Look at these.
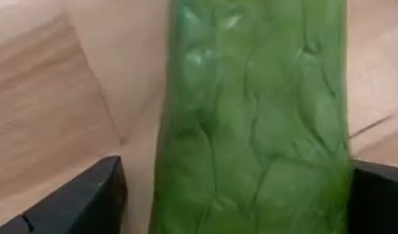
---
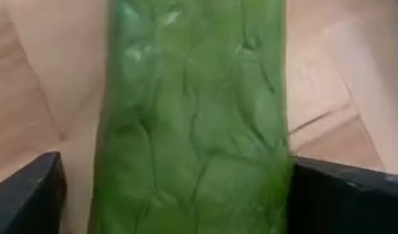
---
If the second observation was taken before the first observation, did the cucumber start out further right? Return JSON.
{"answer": "no"}
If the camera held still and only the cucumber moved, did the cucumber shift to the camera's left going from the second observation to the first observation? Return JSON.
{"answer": "no"}
